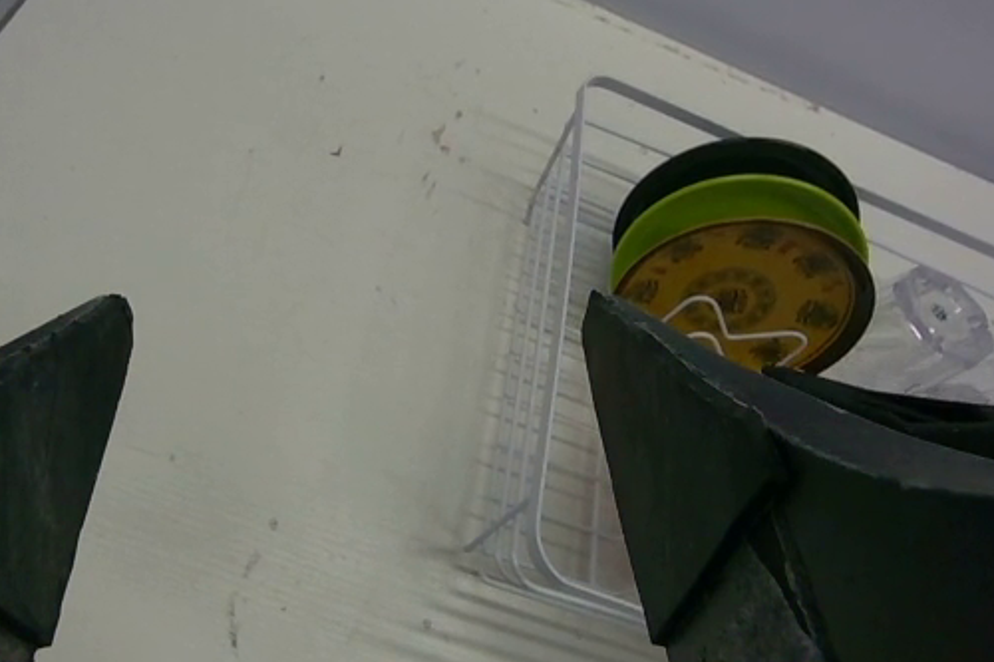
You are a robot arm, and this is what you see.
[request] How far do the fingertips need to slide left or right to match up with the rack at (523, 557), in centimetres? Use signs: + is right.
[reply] +8.1
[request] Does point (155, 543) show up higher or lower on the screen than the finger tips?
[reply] lower
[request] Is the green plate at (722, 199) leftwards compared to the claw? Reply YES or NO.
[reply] NO
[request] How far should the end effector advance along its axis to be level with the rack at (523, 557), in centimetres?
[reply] 6.5
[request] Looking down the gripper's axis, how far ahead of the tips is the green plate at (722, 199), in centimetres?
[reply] 22.4
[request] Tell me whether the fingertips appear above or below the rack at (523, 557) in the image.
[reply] above
